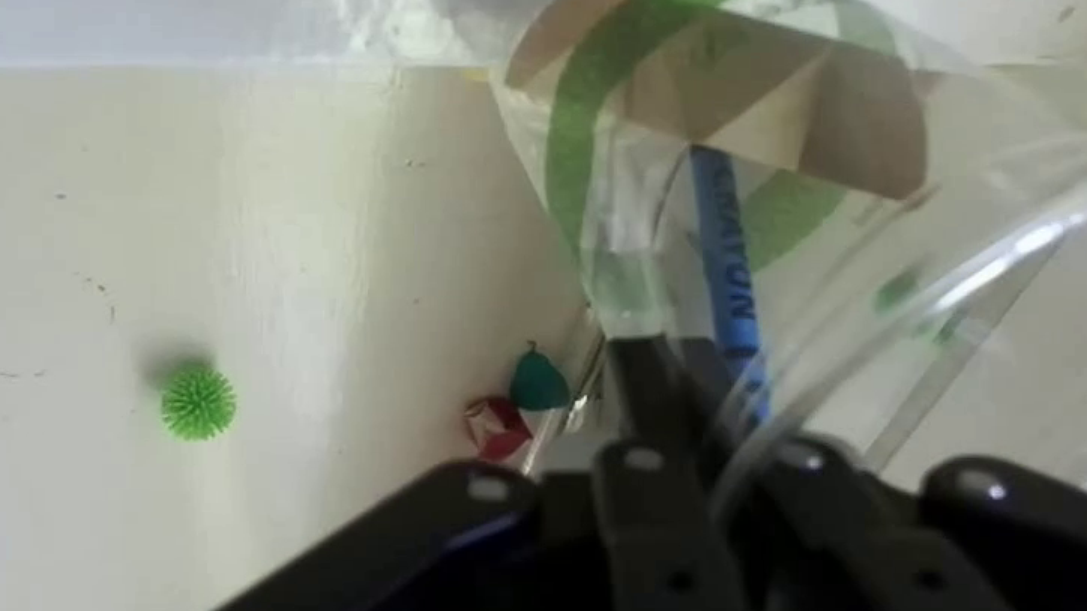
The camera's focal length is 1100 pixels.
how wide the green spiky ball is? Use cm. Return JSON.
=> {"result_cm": 3.7}
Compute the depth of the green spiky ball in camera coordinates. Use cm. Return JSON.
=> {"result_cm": 57.0}
